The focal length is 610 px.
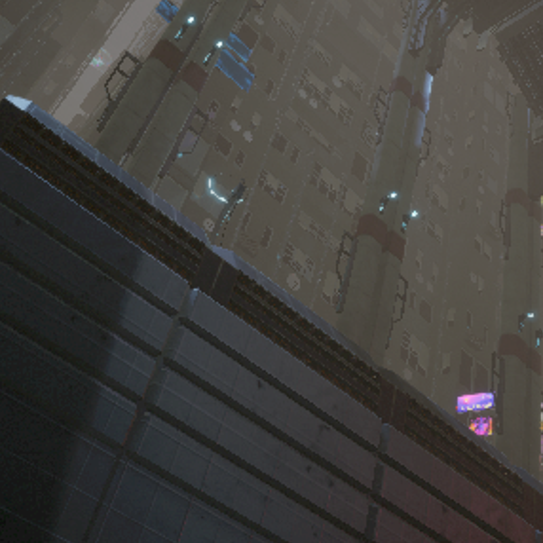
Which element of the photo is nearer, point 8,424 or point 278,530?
point 8,424

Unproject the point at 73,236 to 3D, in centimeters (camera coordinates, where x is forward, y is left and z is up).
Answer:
(1112, 381, 67)

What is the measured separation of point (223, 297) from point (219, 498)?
419 cm

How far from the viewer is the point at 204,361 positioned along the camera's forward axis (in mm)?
12372

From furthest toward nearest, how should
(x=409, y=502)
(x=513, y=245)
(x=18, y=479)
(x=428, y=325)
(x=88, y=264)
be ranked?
(x=428, y=325), (x=513, y=245), (x=409, y=502), (x=88, y=264), (x=18, y=479)

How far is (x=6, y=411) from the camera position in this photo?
9.72 meters

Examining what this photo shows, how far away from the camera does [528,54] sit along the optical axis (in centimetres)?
3270

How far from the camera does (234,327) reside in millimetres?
13130

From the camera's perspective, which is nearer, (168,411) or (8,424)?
(8,424)

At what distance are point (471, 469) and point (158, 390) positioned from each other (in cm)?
1024

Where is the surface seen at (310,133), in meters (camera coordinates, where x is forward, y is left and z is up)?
(36.95, -2.16, 8.43)

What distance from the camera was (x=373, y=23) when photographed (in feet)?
144

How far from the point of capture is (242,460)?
1237 centimetres

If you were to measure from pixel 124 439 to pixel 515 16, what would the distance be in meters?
33.1

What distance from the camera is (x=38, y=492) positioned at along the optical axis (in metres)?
9.76

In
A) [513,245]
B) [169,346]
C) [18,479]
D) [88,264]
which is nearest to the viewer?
[18,479]

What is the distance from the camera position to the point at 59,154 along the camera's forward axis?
1202cm

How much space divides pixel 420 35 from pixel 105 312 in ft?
86.6

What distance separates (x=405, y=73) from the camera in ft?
99.3

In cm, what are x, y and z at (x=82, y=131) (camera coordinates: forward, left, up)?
(3438, 1133, 834)

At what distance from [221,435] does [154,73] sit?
495 inches

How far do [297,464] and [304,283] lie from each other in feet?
61.0
